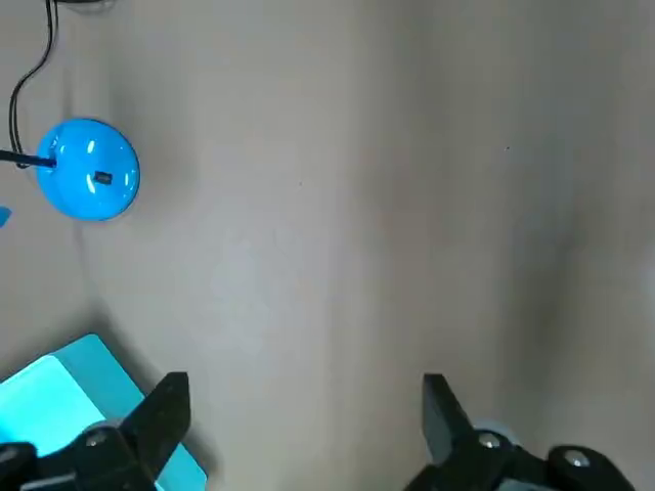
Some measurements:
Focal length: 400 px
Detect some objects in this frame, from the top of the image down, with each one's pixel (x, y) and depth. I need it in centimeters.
- shiny blue ball: [95, 176], 54.0 cm
- cyan box: [46, 404], 61.6 cm

